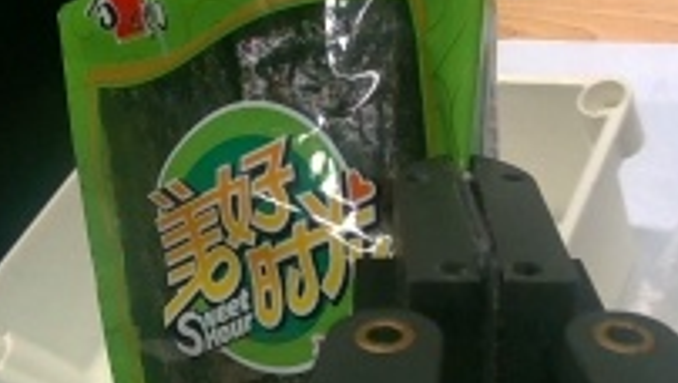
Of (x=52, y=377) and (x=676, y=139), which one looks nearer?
(x=676, y=139)

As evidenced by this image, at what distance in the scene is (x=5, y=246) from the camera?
3.862 ft

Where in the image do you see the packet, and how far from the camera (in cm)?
(260,179), 13.4 cm

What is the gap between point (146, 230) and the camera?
0.152 m

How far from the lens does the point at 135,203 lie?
0.505 ft

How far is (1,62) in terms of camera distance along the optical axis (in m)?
1.115

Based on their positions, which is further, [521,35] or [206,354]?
[521,35]

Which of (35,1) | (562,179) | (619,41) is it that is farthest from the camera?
(35,1)

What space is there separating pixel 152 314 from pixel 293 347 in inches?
1.48

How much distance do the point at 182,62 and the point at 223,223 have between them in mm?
32

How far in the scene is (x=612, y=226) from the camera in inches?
10.10

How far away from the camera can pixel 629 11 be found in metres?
0.411

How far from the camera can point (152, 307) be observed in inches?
6.03

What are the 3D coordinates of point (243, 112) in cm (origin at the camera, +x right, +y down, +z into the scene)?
(-1.7, -1.5, 13.6)

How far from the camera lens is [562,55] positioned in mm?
408

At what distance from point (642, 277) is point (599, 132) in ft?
0.232

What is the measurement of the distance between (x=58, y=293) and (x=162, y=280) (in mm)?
285

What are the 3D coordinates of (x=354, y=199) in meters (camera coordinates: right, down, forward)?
(0.003, 0.001, 0.123)
